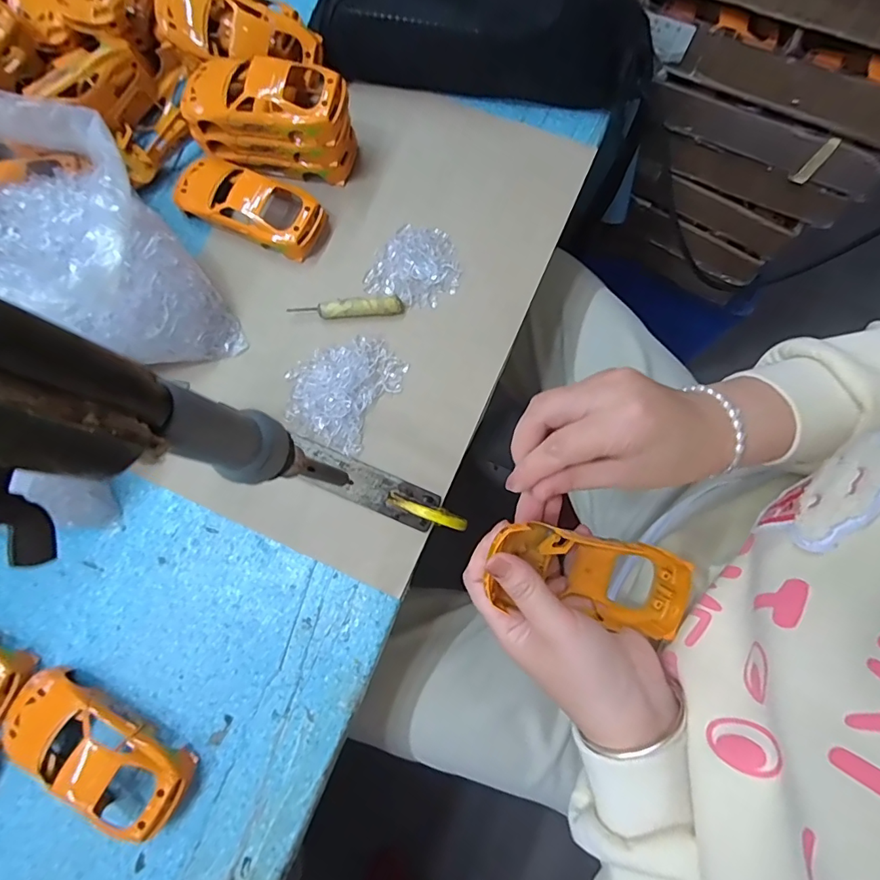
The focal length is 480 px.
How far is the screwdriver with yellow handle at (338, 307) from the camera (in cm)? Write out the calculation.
Edges: (286, 311), (404, 304)
Actual size: about 9.4 cm
Size in the image = sqrt((404 - 286)^2 + (311 - 304)^2) = 118 px
Depth = focal length * actual size / size in the image = 480 * 9.4 / 118 = 38.2 cm
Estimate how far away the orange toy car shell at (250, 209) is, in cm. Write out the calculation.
Edges: (182, 172), (324, 235)
Actual size: about 12.7 cm
Size in the image = sqrt((324 - 182)^2 + (235 - 172)^2) = 155 px
Depth = focal length * actual size / size in the image = 480 * 12.7 / 155 = 39.3 cm
